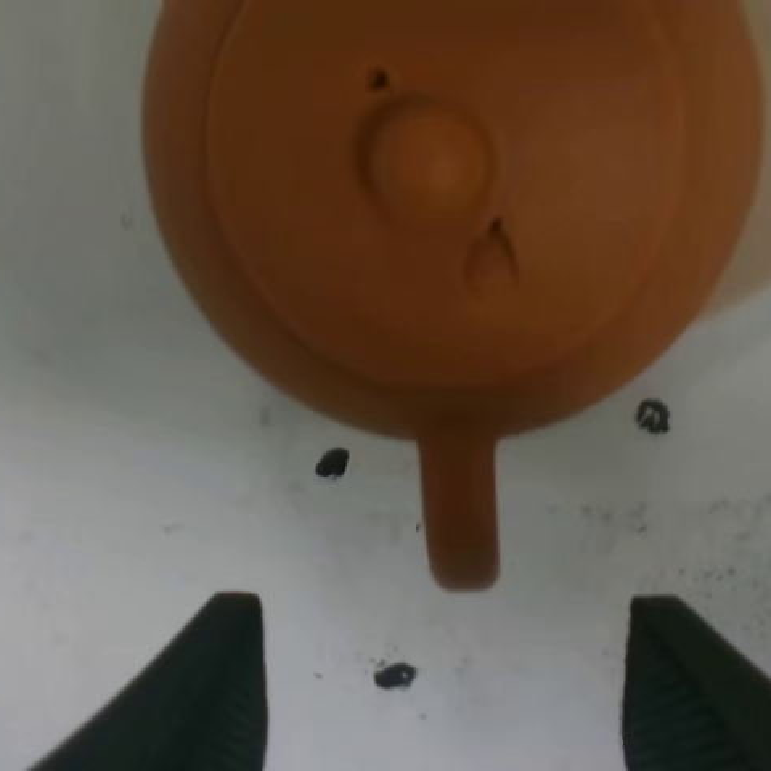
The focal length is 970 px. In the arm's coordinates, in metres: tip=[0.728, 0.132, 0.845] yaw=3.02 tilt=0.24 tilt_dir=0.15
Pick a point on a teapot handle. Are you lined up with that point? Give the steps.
Teapot handle: pixel (460, 514)
Spot straight below the gripper: (479, 534)
Gap right in the picture ≈ -0.002 m
Gap up in the picture ≈ 0.003 m
Picture right, in the arm's axes = (cos(yaw), sin(yaw)) = (cos(3.02), sin(3.02)) = (-0.993, 0.121)
Picture up, in the arm's axes = (-sin(yaw), cos(yaw)) = (-0.121, -0.993)
Move = gap right × picture right + gap up × picture up = -0.002 × (-0.993, 0.121) + 0.003 × (-0.121, -0.993) = (0.002, -0.003) m
New position = tip + move = (0.728, 0.132) + (0.002, -0.003) = (0.730, 0.129) m
Length of the move = √(0.002² + (-0.003)²) = 0.004 m
Lined up (within 0.02 m)? 0.004 < 0.02, so yes
